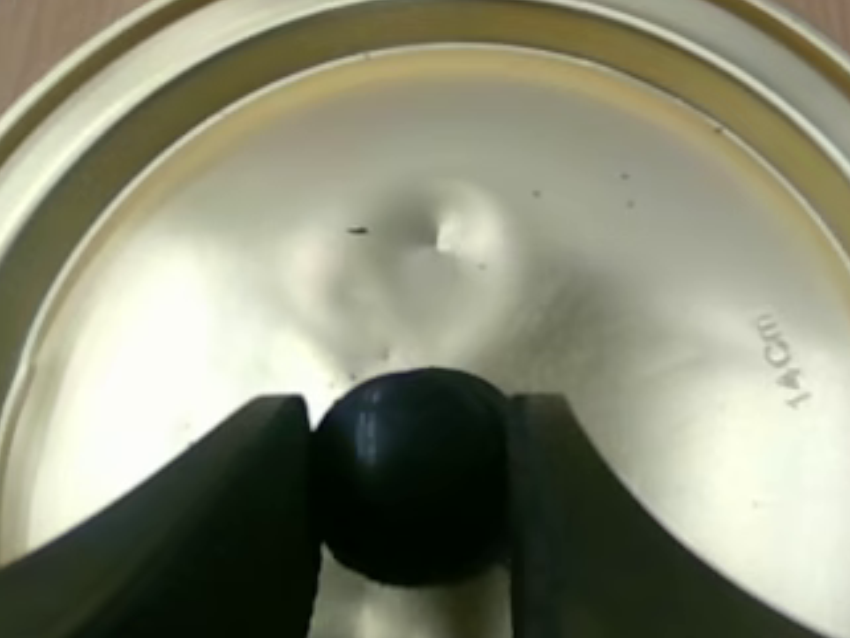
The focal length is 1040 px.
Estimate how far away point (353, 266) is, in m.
0.153
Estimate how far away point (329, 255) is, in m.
0.153
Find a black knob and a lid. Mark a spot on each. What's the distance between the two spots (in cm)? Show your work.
Black knob: at (411, 448), depth ≈ 11.4 cm
Lid: at (530, 157), depth ≈ 15.6 cm
Difference in the image plane ≈ 3.6 cm
Depth difference = 15.6 - 11.4 = 4.2 cm
Straight-line distance = √(difference in the image plane² + depth difference²) = √(3.6² + 4.2²) = 5.5 cm
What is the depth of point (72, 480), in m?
0.150
